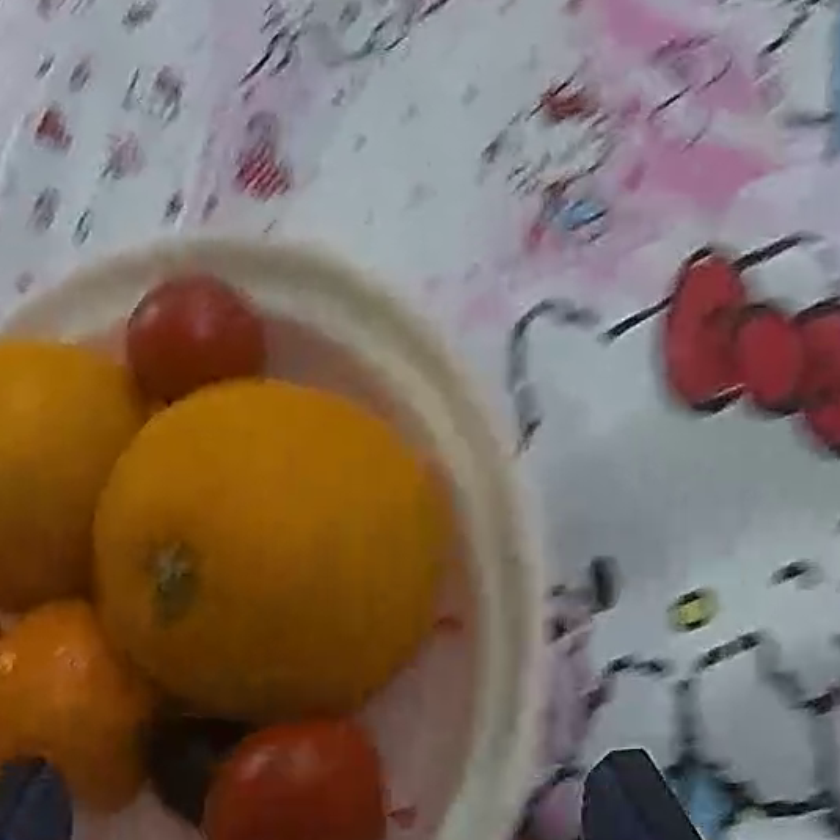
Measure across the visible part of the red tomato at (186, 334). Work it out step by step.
True size ~ 3.0 cm
Edges: (125, 354), (257, 313)
Size in the image = sqrt((257 - 125)**2 + (354 - 313)**2) = 138 px
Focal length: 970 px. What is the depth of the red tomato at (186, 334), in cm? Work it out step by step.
Distance from the camera = focal length * true size / size in the image = 970 * 3.0 / 138 = 21.1 cm
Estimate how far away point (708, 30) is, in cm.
17.5
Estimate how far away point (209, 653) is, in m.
0.16
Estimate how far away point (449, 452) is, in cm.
17.1
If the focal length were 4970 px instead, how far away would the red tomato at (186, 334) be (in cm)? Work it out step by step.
Distance from the camera = focal length * true size / size in the image = 4970 * 3.0 / 138 = 108.0 cm
